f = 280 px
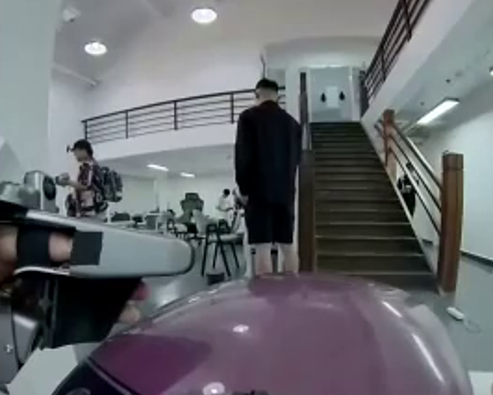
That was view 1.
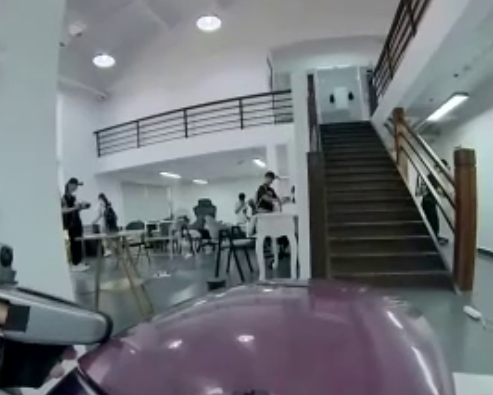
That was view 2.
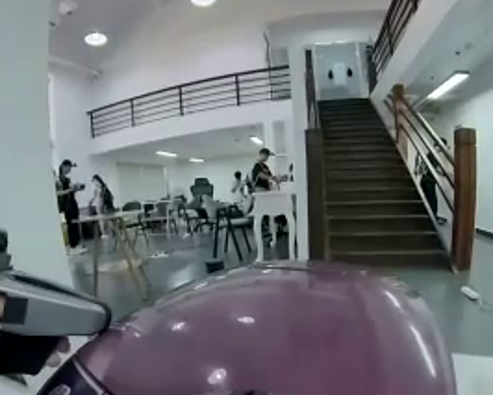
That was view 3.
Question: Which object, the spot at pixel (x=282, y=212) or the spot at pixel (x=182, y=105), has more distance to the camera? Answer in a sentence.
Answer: My answer is the spot at pixel (x=182, y=105).

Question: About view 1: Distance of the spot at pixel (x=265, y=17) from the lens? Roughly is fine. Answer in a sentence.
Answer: The camera is 6.7 meters from the spot at pixel (x=265, y=17).

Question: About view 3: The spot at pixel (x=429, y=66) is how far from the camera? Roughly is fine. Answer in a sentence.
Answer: Its depth is about 3.5 meters.

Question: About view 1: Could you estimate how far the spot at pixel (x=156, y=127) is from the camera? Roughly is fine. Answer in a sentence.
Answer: The depth is 7.3 meters.

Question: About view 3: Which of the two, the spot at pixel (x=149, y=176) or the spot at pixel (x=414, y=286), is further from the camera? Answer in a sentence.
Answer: The farther one is the spot at pixel (x=149, y=176).

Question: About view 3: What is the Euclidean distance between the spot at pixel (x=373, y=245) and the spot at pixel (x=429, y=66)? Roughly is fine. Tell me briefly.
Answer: Around 2.8 meters.

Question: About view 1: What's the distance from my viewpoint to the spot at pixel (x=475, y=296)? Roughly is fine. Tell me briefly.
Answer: 2.0 meters from the camera.

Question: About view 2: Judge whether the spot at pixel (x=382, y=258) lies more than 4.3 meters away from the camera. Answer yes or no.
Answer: no

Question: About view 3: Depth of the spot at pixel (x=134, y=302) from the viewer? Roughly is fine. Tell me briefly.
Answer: Approximately 2.2 meters.

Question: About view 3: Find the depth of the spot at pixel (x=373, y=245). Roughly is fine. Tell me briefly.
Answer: Approximately 2.7 meters.

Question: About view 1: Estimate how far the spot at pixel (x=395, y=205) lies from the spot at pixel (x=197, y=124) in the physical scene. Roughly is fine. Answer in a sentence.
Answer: It comes to 5.2 meters.

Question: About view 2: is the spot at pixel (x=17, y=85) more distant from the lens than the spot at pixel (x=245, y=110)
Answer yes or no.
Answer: no

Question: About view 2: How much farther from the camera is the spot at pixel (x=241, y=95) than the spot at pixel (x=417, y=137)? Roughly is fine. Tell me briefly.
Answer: About 3.7 meters.

